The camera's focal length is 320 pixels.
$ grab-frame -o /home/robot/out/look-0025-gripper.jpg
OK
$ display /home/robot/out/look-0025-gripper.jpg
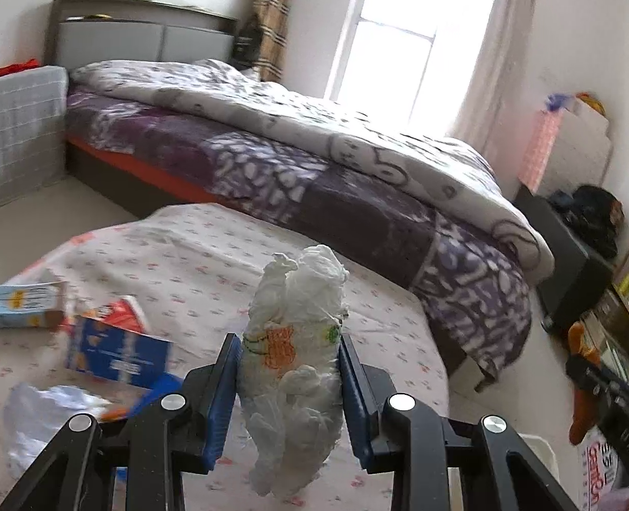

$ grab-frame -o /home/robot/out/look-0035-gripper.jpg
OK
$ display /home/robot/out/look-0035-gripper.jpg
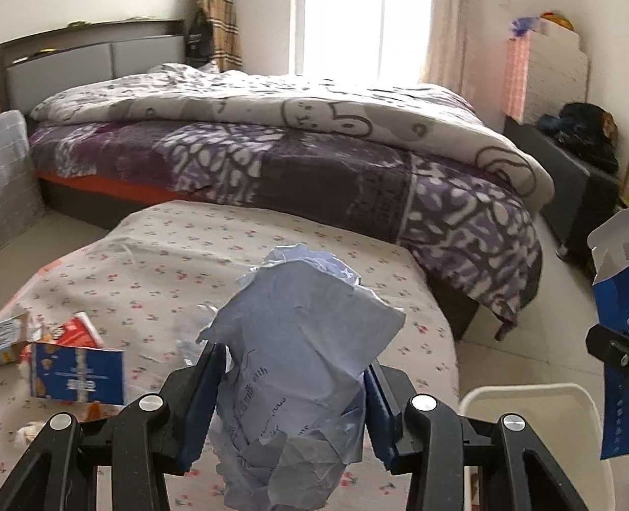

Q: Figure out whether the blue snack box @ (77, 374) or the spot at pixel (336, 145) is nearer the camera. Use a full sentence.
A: Of the blue snack box @ (77, 374) and the spot at pixel (336, 145), the one nearer the lens is the blue snack box @ (77, 374).
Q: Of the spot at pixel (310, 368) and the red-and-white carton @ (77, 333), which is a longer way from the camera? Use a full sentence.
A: Comparing the red-and-white carton @ (77, 333) and the spot at pixel (310, 368), the more distant object is the red-and-white carton @ (77, 333).
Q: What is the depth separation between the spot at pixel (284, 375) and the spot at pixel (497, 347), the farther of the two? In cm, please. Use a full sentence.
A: Depth-wise, the spot at pixel (497, 347) exceeds the spot at pixel (284, 375) by 56.2 centimetres.
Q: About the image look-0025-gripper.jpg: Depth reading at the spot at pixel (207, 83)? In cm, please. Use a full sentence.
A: In camera coordinates, the spot at pixel (207, 83) has a depth of 152.0 centimetres.
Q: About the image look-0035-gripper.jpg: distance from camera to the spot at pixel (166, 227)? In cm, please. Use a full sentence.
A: The photo places the spot at pixel (166, 227) at a depth of 47.7 centimetres.
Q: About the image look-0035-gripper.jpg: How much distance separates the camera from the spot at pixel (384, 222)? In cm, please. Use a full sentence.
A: Measured from the camera, the spot at pixel (384, 222) is 51.6 centimetres away.
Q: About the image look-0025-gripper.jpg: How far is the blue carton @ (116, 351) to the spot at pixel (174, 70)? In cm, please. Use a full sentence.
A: The real-world distance between the blue carton @ (116, 351) and the spot at pixel (174, 70) is approximately 175.6 centimetres.
